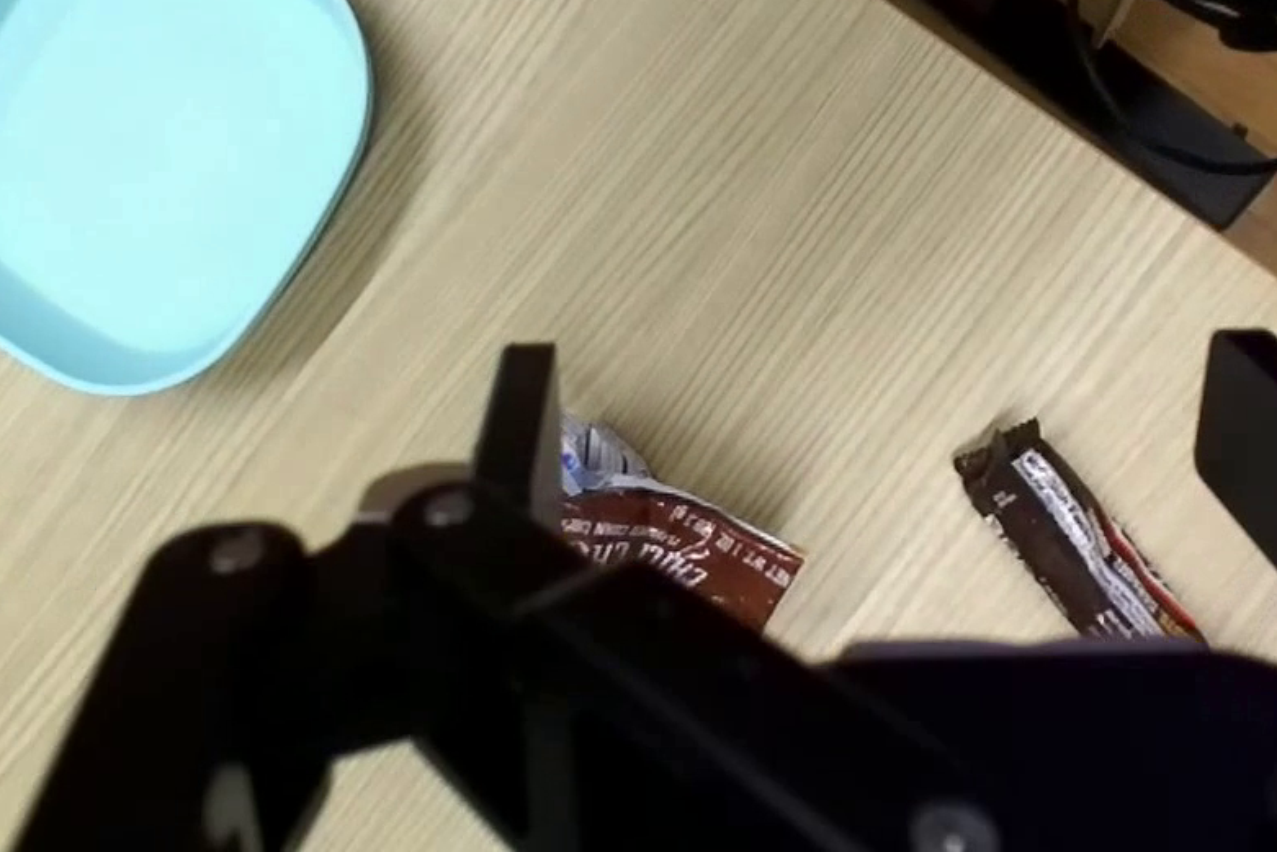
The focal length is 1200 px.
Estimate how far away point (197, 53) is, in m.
0.48
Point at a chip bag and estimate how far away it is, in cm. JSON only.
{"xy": [687, 533], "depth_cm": 39.2}
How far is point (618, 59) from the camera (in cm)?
45.0
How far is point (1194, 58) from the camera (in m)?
1.07
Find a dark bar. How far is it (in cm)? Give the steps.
Pixel: (1079, 533)
Endpoints: (1036, 580), (1111, 520)
Size in pixels = sqrt((1111 - 1036)**2 + (580 - 520)**2) = 96 px
True size ~ 3.3 cm
Depth = focal length * true size / size in pixels = 1200 * 3.3 / 96 = 41.2 cm
